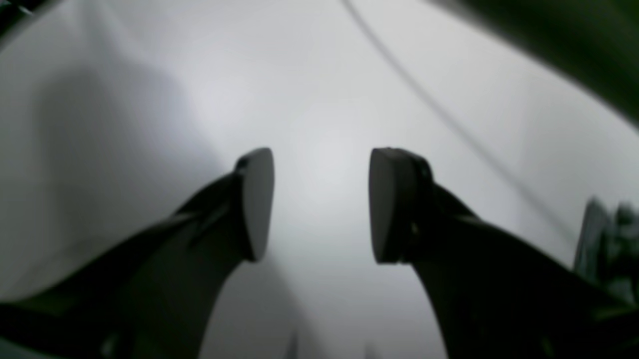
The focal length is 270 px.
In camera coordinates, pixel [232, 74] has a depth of 25.4 cm.
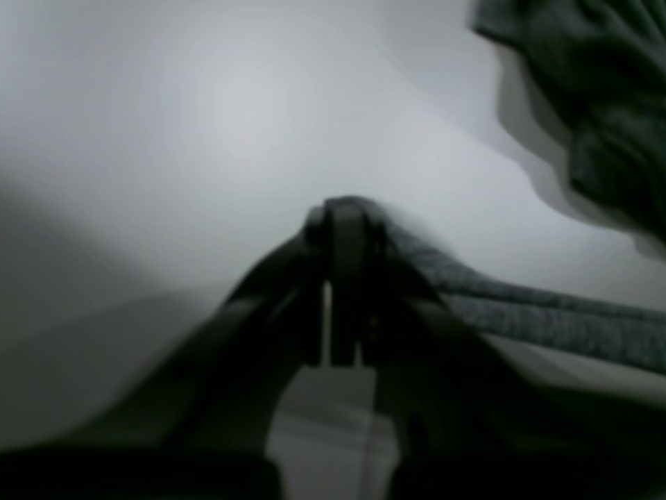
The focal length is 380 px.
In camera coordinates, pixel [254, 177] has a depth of 17.2 cm.
